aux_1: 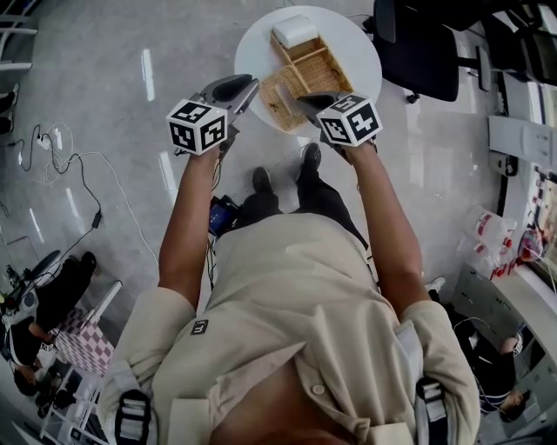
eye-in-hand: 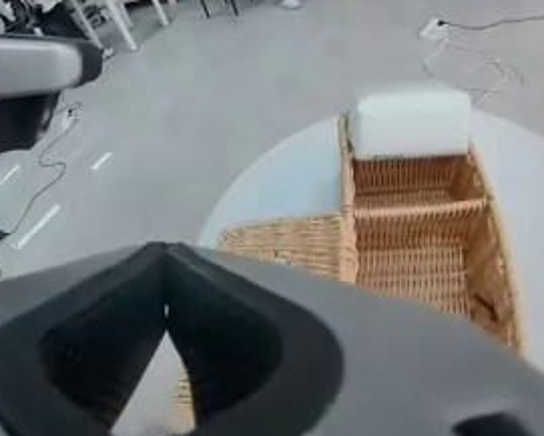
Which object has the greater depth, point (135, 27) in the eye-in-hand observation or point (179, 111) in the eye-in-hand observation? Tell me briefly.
Point (135, 27) in the eye-in-hand observation is more distant.

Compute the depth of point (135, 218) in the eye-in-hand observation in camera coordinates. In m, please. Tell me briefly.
I'd say 1.3 metres.

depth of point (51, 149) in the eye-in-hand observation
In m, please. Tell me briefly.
Roughly 1.7 metres.

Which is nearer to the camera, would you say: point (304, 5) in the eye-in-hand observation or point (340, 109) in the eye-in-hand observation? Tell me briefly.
Point (340, 109) in the eye-in-hand observation, by the look of it.

